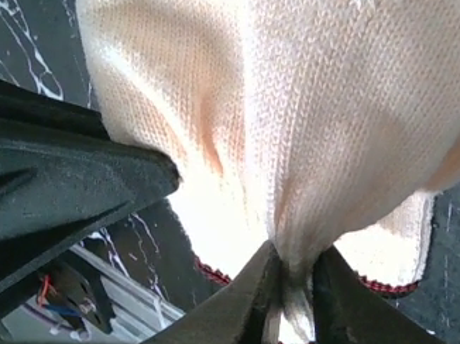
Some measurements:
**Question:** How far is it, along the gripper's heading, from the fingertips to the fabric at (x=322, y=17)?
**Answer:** The fabric at (x=322, y=17): 1.0 centimeters.

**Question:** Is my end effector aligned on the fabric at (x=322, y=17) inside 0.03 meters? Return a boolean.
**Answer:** false

